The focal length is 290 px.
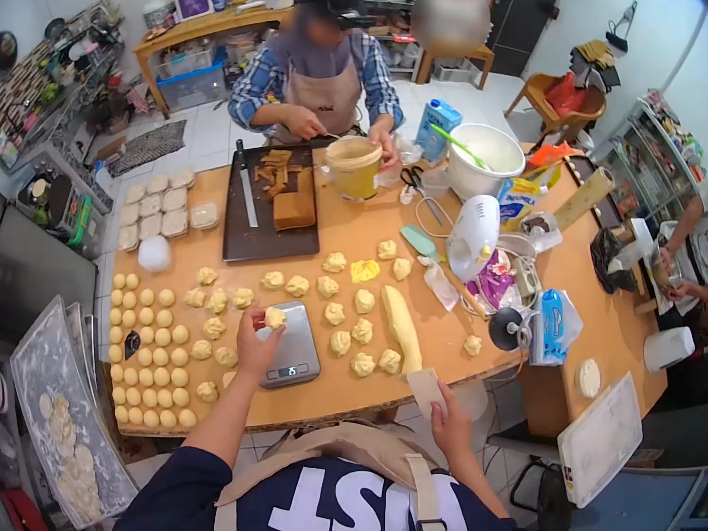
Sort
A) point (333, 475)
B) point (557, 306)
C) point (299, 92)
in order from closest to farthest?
point (333, 475) → point (557, 306) → point (299, 92)

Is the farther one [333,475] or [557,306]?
[557,306]

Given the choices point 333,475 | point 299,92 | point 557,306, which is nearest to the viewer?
point 333,475

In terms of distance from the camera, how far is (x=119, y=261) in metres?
0.618

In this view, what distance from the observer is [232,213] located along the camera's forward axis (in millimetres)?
718

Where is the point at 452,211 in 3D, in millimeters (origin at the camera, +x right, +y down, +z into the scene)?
(273, -150, 772)

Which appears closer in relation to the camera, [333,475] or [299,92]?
[333,475]

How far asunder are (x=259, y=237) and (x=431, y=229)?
43.9cm

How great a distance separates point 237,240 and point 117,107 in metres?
2.473

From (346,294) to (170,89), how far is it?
7.426ft

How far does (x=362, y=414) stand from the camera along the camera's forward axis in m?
1.219

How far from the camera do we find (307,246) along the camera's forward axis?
70.2 cm

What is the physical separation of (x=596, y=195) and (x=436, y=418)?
663 millimetres

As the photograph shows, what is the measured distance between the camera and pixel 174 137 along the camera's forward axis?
174.2 cm

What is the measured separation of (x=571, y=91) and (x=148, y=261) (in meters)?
2.857

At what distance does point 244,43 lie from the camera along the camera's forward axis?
62.42 inches

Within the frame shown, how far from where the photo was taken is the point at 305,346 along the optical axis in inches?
23.40

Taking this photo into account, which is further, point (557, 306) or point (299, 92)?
point (299, 92)

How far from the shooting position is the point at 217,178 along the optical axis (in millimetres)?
762

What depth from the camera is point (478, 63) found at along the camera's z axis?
2315 mm

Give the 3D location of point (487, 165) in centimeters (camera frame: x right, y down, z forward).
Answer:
(36.8, -27.5, 71.6)

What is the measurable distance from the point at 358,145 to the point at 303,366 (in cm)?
53.3

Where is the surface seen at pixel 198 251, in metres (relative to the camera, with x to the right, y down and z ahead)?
(-0.392, -0.038, 0.669)
